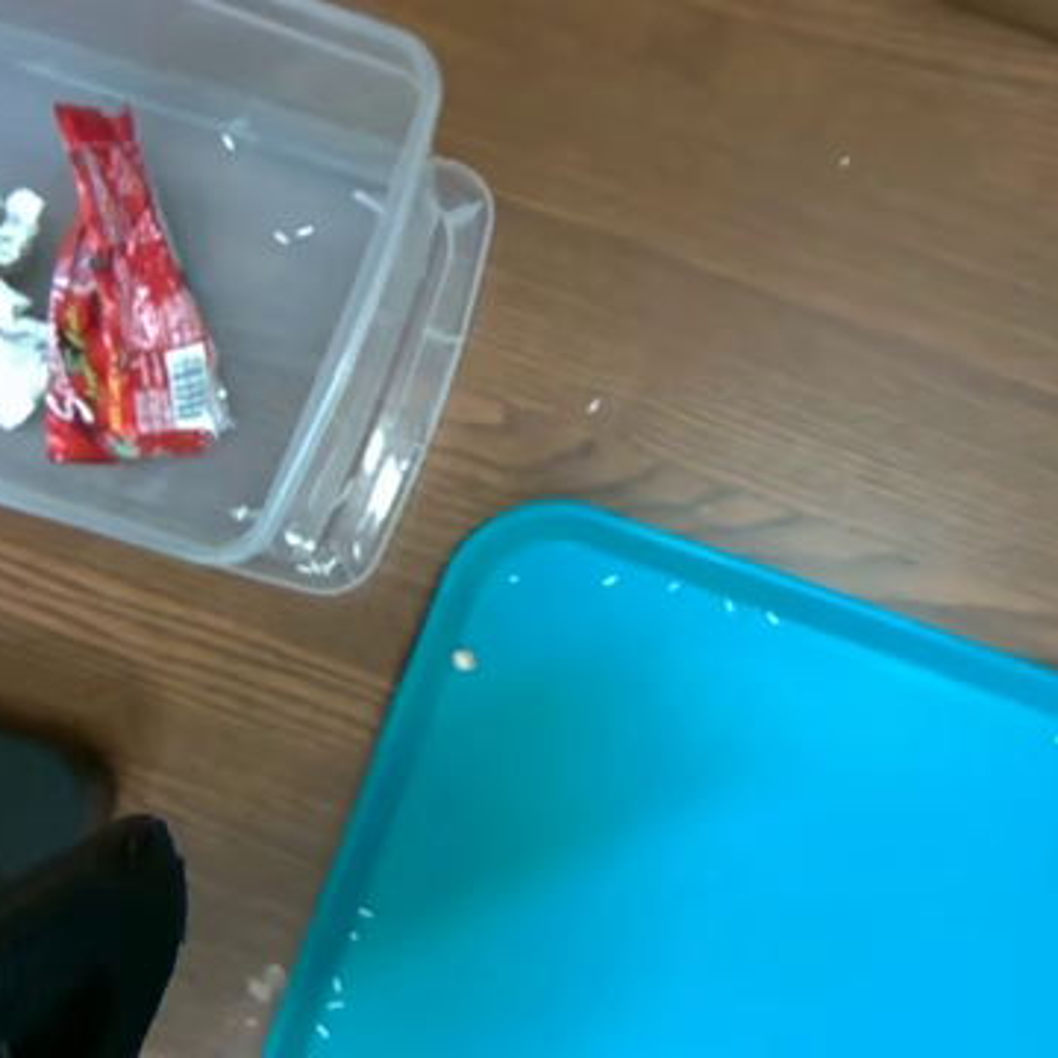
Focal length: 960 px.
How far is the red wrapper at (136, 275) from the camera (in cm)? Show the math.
Real span ≈ 12.1 cm
Edge pixels: (136, 139), (136, 456)
Apparent span = 456 − 139 = 317 px
Distance from the camera = focal length × real span / apparent span = 960 × 12.1 / 317 = 36.6 cm
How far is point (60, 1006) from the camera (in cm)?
7.7
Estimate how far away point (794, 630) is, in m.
0.401
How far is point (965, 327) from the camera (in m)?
0.429
